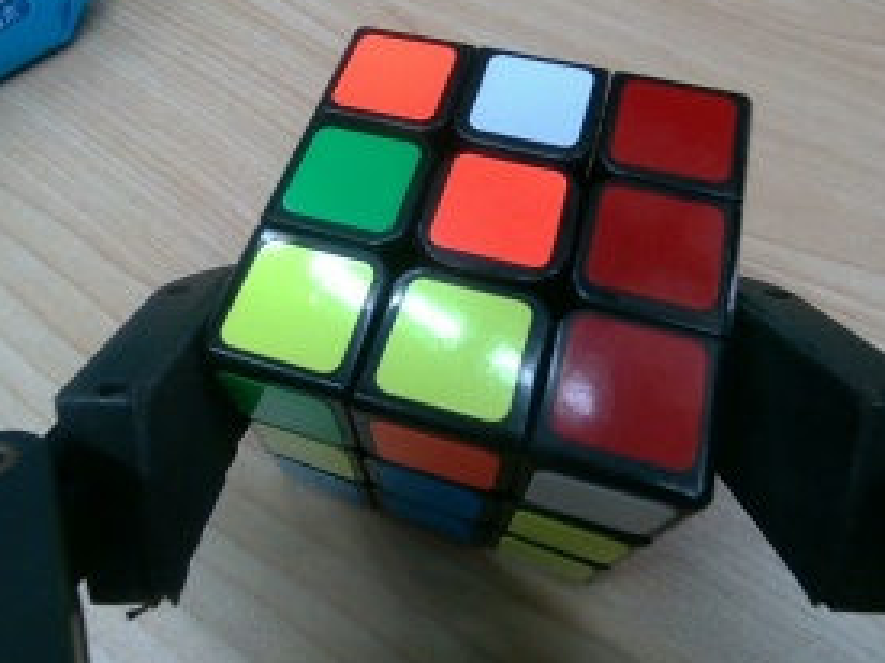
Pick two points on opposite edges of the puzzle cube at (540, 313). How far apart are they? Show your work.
Physical size ≈ 5.1 cm
Edge pixels: (243, 256), (723, 349)
Apparent size = sqrt((723 - 243)^2 + (349 - 256)^2) = 489 px
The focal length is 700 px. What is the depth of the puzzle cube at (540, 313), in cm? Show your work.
Distance from the camera = focal length * physical size / apparent size = 700 * 5.1 / 489 = 7.3 cm
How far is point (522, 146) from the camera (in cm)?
8.1
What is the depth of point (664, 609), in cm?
11.1
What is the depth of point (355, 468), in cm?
8.7
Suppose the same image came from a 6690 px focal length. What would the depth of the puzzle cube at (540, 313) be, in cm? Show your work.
Distance from the camera = focal length * physical size / apparent size = 6690 * 5.1 / 489 = 69.8 cm
